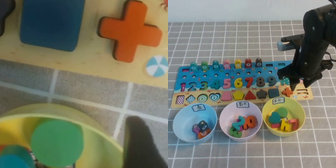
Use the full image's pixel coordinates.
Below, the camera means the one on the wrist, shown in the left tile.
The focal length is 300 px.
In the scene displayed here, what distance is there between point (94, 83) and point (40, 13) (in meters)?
0.055

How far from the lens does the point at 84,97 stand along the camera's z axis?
0.193m

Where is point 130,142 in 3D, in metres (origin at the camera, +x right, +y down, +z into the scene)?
(0.014, 0.018, 0.094)

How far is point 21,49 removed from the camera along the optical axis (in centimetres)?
18.0

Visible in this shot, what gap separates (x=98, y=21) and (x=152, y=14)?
31 mm

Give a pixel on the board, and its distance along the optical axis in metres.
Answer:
[67, 60], 0.183 metres

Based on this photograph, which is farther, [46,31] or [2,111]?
[2,111]

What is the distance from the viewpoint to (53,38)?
0.560 ft

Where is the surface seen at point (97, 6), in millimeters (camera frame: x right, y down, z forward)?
(8, -45, 173)

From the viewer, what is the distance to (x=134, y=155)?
0.086 metres

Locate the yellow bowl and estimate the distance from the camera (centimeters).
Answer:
[86,122], 15.7 centimeters

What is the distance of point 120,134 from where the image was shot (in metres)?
0.203

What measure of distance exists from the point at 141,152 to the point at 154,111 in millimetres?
114

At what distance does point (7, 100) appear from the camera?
0.194 m

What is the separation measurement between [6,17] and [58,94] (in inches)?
2.25

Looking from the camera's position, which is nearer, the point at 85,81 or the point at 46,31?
the point at 46,31

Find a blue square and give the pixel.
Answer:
(51, 16)

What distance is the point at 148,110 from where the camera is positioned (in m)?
0.197

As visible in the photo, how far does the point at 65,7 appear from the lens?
16.7 cm
